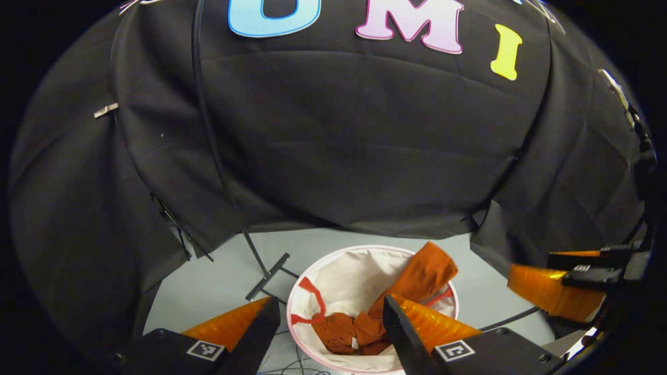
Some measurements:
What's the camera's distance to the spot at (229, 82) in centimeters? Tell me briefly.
Roughly 53.4 cm from the viewpoint.
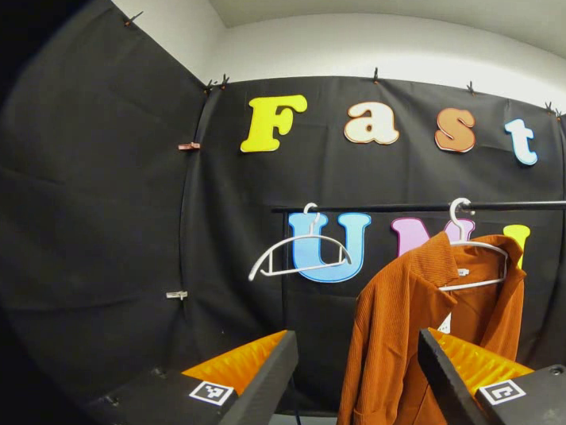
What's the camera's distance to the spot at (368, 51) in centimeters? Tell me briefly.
Roughly 112.3 cm from the viewpoint.
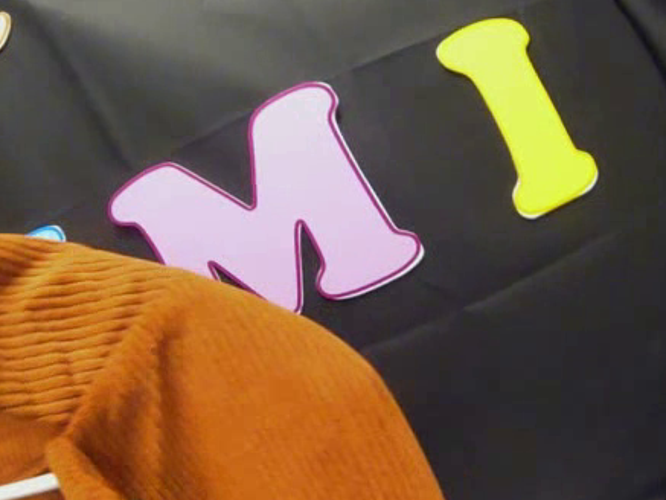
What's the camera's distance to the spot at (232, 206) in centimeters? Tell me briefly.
Roughly 62.2 cm from the viewpoint.
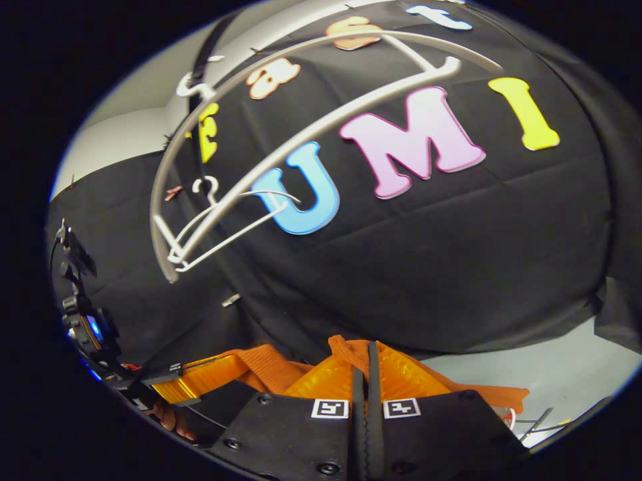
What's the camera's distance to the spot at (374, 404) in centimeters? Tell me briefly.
Roughly 6.3 cm from the viewpoint.
